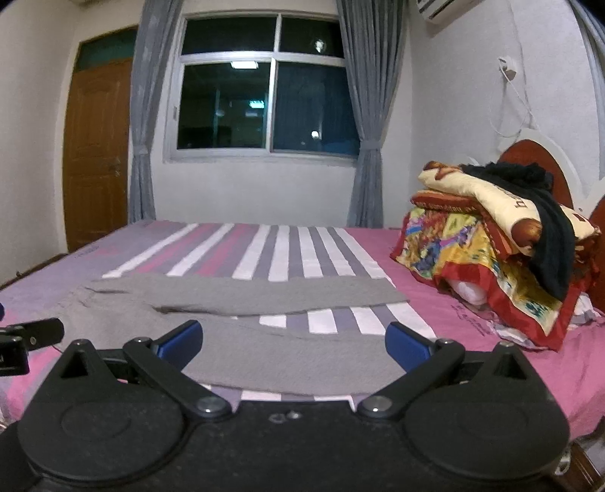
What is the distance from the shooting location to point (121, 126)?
6.129 feet

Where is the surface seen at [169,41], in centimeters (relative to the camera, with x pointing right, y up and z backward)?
(-109.1, 182.9, -165.4)

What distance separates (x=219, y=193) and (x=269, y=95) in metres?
0.90

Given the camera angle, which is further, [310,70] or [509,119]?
[310,70]

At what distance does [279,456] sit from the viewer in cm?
4.2

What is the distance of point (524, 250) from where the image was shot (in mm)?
485

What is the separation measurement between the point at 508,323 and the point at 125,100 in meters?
2.81

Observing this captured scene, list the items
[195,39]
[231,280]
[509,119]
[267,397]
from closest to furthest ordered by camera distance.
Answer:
[267,397]
[231,280]
[509,119]
[195,39]

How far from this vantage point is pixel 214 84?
193.5 centimetres

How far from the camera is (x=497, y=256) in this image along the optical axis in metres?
0.57

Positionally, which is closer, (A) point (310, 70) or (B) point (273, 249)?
(B) point (273, 249)

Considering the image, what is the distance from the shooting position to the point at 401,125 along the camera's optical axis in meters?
2.06

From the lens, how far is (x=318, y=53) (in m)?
1.91

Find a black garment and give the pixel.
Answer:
[552,246]

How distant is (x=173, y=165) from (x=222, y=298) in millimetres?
1848

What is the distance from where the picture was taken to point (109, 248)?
0.95 m

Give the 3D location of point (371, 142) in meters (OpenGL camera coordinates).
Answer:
(0.578, 0.912, -2.039)

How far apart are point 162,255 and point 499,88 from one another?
1737 millimetres
